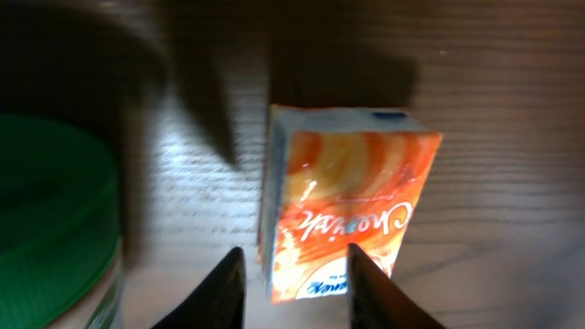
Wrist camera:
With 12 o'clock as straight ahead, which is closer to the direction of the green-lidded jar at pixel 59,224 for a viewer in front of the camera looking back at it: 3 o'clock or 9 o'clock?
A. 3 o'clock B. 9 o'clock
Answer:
A. 3 o'clock
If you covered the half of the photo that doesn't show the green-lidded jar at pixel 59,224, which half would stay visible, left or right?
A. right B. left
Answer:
B. left
